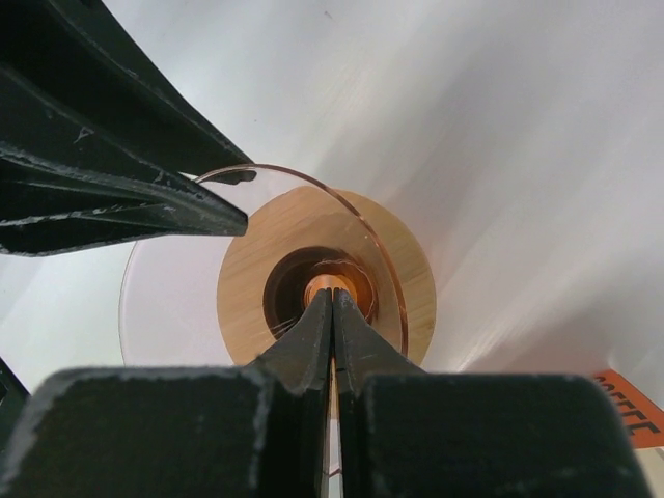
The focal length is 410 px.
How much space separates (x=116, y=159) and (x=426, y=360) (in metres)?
0.28

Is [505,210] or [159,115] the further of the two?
[505,210]

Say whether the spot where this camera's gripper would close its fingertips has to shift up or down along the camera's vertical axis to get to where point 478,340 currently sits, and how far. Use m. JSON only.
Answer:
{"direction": "down", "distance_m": 0.052}

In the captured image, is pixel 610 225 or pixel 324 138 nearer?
pixel 610 225

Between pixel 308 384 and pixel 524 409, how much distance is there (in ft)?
0.14

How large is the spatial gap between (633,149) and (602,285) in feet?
0.32

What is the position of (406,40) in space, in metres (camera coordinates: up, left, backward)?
(0.176, -0.058, -0.336)

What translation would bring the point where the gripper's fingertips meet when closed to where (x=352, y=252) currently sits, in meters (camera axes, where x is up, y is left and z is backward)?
(0.016, -0.009, -0.055)

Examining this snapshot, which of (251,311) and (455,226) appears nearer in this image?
(251,311)

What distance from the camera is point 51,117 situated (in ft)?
0.32

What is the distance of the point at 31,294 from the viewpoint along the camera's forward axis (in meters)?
0.47

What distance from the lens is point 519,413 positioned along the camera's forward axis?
0.103 feet

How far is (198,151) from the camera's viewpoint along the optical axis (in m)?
0.15

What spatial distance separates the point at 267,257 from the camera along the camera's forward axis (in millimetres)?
212

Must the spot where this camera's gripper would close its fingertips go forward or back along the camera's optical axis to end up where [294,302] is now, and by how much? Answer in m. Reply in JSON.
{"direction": "forward", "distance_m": 0.063}

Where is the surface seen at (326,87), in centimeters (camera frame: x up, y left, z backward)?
(14.5, 0.9, -35.7)

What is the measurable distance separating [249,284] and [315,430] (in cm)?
16.7

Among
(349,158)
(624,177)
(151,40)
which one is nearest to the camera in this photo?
(624,177)

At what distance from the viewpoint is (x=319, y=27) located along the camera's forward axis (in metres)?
0.36

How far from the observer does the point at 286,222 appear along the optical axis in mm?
210

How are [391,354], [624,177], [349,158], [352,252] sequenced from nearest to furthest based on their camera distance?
[391,354]
[352,252]
[624,177]
[349,158]

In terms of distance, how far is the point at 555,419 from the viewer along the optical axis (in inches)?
1.22

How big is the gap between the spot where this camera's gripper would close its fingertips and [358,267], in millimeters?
56

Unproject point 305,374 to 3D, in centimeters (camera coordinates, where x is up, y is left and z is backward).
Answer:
(-2.3, 0.6, -7.5)

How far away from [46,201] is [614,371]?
32.9cm

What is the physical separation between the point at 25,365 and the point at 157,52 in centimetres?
38.8

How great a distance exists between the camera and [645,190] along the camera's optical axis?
0.28 metres
